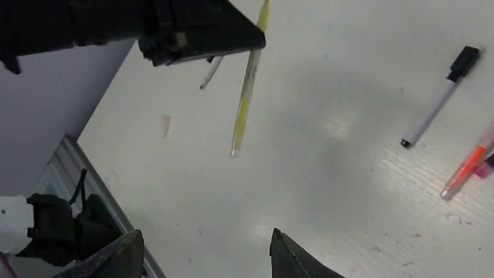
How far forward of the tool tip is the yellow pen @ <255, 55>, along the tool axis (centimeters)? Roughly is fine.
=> ~22 cm
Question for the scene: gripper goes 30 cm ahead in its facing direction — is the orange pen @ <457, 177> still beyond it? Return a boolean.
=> false
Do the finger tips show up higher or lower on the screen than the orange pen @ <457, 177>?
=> lower
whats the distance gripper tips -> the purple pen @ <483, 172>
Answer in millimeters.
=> ~289 mm
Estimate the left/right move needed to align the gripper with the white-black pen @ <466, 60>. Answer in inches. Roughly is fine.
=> 9 in right
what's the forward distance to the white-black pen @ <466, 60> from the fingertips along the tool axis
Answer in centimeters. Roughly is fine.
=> ~23 cm
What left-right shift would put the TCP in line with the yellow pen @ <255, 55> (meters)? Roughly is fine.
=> 0.04 m right
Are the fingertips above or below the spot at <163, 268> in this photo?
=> above
